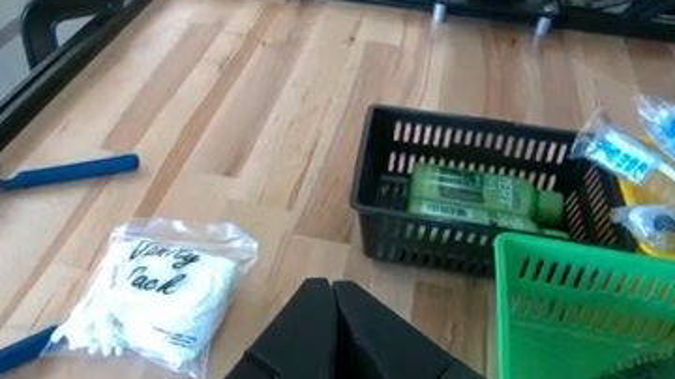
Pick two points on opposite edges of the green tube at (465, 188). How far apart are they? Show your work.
Real size ≈ 10.0 cm
Edge pixels: (411, 177), (564, 208)
Size in the image = √((564 - 411)² + (208 - 177)²) = 156 px
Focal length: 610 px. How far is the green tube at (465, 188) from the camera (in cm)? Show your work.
Depth = focal length · real size / size in the image = 610 · 10.0 / 156 = 39.1 cm
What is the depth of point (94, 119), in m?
0.501
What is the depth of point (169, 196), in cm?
43.0
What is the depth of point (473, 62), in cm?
58.6
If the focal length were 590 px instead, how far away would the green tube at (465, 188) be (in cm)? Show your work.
Depth = focal length · real size / size in the image = 590 · 10.0 / 156 = 37.8 cm
